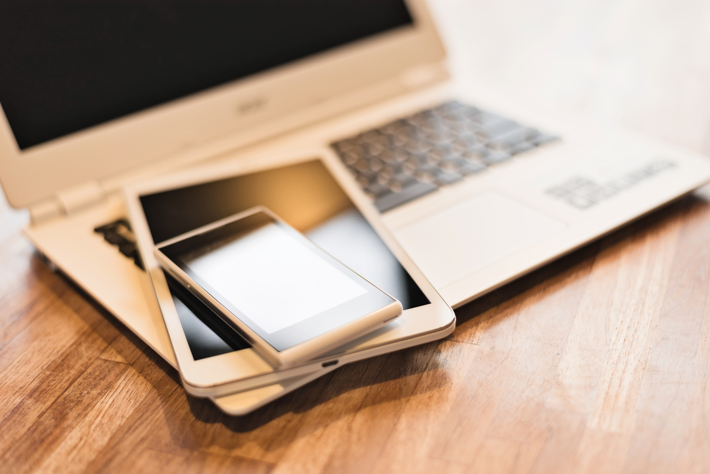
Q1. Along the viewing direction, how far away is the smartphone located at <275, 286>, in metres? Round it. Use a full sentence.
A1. From the lens, the smartphone located at <275, 286> is about 0.40 metres away.

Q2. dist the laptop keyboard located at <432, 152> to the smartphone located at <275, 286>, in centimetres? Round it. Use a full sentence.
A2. Measured point to point, the laptop keyboard located at <432, 152> and the smartphone located at <275, 286> are 19 centimetres apart.

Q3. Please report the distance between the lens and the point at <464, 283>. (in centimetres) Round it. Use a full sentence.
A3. In camera coordinates, the point at <464, 283> has a depth of 42 centimetres.

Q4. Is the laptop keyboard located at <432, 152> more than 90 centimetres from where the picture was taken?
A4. No.

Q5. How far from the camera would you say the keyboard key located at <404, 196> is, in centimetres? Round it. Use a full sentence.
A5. The z-distance from the camera to the keyboard key located at <404, 196> is 49 centimetres.

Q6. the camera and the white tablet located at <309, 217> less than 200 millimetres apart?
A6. No.

